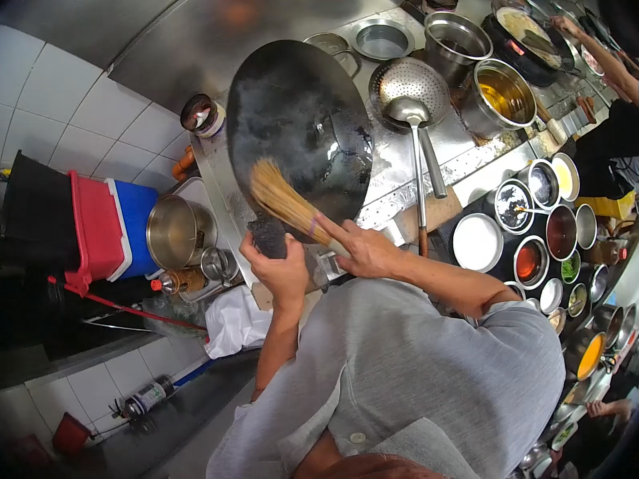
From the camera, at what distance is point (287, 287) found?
38.6cm

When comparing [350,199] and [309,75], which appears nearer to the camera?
[309,75]

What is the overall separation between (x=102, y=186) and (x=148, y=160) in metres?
0.336

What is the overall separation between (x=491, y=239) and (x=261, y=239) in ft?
2.069

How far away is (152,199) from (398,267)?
1173 millimetres

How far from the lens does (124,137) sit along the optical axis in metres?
0.842

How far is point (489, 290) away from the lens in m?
0.353

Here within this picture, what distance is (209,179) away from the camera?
81.2 centimetres

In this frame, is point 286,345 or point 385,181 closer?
point 286,345

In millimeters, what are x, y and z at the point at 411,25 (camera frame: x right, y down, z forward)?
(405, -894, 681)

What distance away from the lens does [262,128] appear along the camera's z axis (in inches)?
17.93

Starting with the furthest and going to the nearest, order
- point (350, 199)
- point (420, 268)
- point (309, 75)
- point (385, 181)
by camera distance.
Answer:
point (385, 181), point (350, 199), point (309, 75), point (420, 268)

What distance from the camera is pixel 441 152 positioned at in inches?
27.18

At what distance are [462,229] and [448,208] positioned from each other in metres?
0.094

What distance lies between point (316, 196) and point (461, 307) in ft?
1.413

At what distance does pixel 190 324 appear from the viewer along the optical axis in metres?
1.366

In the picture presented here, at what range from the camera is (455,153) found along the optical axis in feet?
2.231

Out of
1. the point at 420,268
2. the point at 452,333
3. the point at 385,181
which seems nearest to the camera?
the point at 452,333

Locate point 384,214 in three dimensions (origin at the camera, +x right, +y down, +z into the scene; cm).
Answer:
(20.1, -7.6, 73.7)

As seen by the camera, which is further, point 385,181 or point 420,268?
point 385,181

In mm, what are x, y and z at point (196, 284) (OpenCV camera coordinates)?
(-442, 167, 797)

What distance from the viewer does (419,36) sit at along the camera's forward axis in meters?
0.662

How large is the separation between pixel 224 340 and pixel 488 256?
3.794 feet
